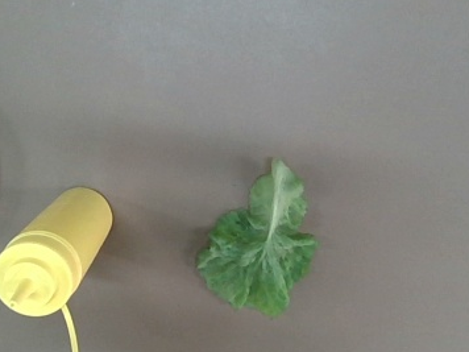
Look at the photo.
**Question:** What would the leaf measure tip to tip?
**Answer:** 15.6 cm

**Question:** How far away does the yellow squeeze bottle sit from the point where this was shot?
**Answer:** 37.3 cm

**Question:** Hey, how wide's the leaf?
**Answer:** 10.8 cm

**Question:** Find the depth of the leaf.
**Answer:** 53.9 cm

